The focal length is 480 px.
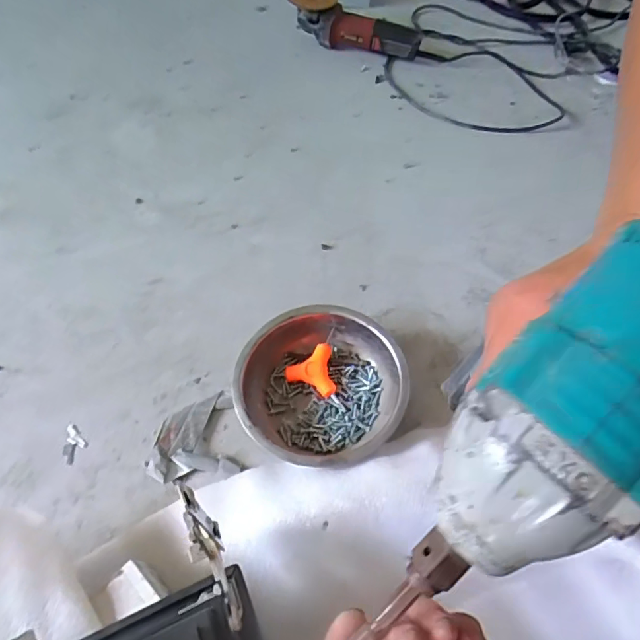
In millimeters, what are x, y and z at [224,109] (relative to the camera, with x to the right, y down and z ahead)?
(-172, -386, 868)

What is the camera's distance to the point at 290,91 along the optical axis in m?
0.862

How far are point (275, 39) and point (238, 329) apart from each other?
708mm

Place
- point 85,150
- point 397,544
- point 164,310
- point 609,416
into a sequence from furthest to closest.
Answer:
point 85,150
point 164,310
point 397,544
point 609,416

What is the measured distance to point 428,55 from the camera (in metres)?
0.975

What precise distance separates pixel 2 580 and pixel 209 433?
8.46 inches

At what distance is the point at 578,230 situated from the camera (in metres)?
0.702

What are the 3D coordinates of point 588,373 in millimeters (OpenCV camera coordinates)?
(76, 15, 132)

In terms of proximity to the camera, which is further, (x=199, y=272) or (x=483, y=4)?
(x=483, y=4)

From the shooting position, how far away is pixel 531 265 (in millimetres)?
696

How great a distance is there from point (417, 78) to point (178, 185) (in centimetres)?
52.6

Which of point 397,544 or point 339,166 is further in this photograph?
point 339,166

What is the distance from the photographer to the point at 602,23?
41.82 inches

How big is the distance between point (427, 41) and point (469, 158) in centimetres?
36.0

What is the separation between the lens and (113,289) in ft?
2.078

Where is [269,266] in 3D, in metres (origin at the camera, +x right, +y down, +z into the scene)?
(-0.071, -0.076, 0.672)

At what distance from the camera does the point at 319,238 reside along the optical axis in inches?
27.45

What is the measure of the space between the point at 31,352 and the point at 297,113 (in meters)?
0.569

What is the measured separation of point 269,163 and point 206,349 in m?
0.355

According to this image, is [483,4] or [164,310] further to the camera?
[483,4]

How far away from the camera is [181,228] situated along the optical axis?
69.8 centimetres

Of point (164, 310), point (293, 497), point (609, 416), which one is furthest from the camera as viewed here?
point (164, 310)

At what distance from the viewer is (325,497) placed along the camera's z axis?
0.442 metres
